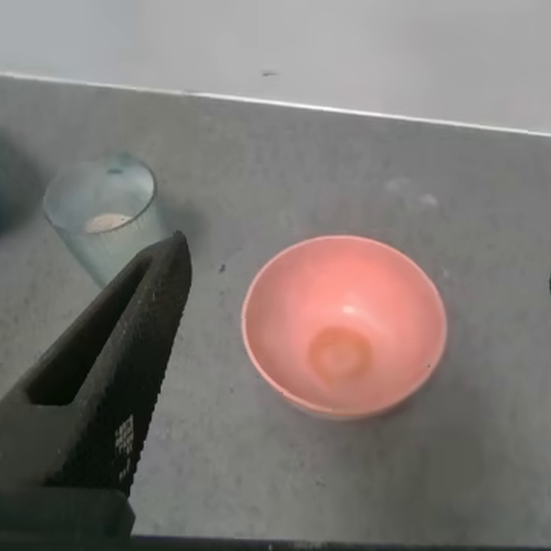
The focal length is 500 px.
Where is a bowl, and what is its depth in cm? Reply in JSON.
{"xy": [345, 325], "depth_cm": 43.2}
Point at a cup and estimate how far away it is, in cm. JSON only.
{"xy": [106, 215], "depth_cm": 42.8}
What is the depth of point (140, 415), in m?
0.091
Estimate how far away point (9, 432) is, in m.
0.069
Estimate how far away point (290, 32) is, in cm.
54.6
